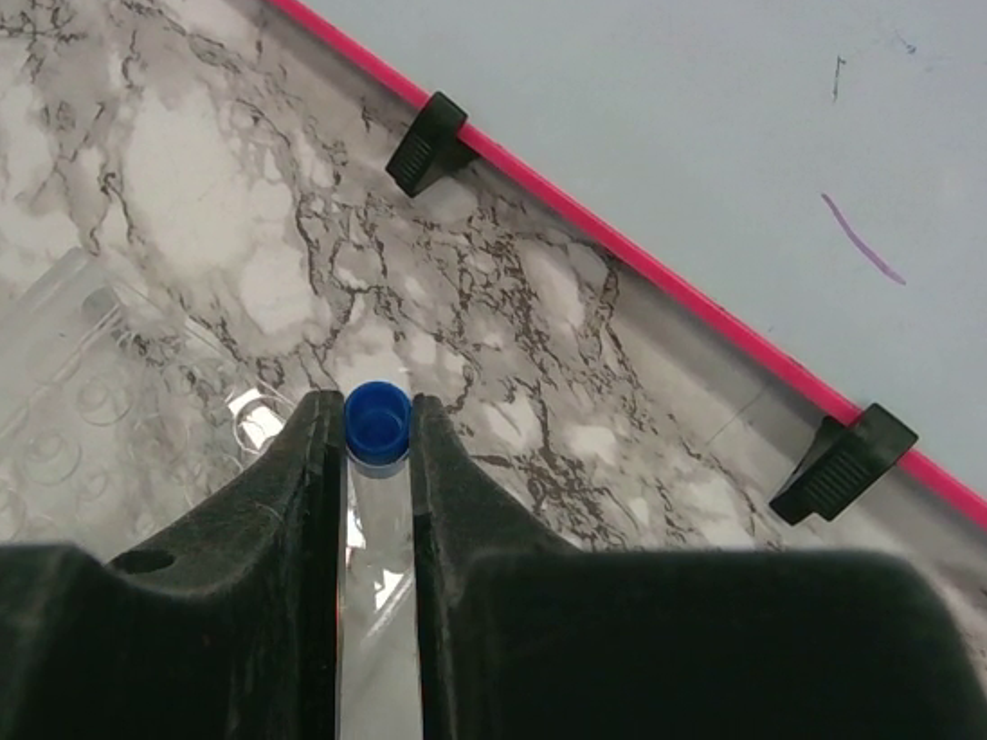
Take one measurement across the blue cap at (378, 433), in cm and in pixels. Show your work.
True span ≈ 1.5 cm
Edges: (378, 380), (378, 465)
Span in the image = 465 − 380 = 85 px
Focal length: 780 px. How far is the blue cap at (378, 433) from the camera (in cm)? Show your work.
Depth = focal length × true span ÷ span in the image = 780 × 1.5 ÷ 85 = 13.8 cm
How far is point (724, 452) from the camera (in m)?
0.23
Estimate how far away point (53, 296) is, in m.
0.25
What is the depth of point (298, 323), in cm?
24.9
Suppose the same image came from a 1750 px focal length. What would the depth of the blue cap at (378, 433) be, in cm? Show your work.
Depth = focal length × true span ÷ span in the image = 1750 × 1.5 ÷ 85 = 30.9 cm
